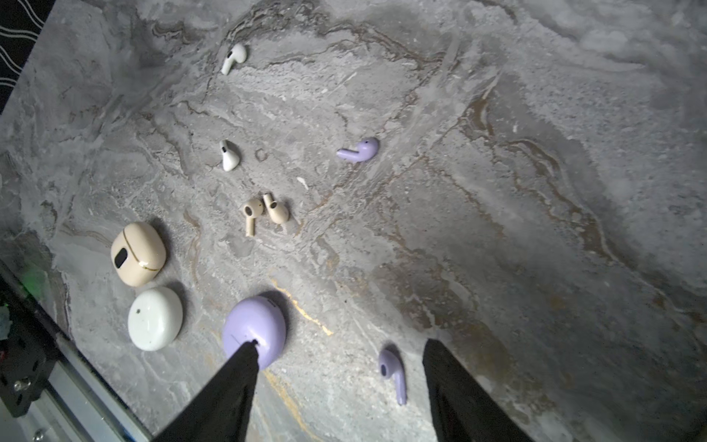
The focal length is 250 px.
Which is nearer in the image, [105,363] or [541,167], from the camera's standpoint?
[541,167]

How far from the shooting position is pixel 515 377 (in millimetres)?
148

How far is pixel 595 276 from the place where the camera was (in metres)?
0.145

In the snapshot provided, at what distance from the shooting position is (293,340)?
191mm

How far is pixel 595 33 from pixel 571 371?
0.202 metres

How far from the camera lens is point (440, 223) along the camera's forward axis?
0.174 m

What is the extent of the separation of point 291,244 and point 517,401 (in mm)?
177

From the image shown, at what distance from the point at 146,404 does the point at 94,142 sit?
28.4 centimetres

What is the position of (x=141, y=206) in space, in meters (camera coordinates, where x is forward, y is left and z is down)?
(0.260, 0.209, -0.008)

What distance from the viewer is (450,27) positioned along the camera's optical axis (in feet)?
0.634

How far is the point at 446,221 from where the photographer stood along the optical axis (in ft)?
0.567

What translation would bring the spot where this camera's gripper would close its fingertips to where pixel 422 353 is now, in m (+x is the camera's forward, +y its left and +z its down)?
(0.070, -0.056, 0.036)

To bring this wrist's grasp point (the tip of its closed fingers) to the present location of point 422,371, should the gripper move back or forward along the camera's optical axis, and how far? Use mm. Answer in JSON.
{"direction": "forward", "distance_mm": 68}

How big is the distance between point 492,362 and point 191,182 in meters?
0.284

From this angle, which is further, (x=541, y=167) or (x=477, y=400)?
(x=541, y=167)

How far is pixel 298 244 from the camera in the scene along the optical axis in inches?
7.97

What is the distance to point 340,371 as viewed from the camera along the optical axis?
0.582 ft

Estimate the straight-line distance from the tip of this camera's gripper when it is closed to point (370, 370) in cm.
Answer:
9.5

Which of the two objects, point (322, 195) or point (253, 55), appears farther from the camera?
point (253, 55)

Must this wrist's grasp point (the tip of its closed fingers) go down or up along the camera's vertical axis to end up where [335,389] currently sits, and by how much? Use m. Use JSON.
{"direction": "down", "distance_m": 0.067}

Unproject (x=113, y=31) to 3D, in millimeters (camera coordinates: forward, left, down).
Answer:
(324, 299, -226)

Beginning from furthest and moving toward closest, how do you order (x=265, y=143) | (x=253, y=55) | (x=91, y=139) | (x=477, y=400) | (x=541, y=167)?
(x=91, y=139)
(x=253, y=55)
(x=265, y=143)
(x=541, y=167)
(x=477, y=400)

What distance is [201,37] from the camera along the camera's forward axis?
0.273 meters

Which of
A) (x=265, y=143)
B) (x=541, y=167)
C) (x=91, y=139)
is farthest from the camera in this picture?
(x=91, y=139)

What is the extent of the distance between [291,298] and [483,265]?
0.463 feet

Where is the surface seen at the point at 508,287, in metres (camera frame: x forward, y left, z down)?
(0.156, -0.106, 0.043)

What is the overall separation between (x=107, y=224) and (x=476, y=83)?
0.381 meters
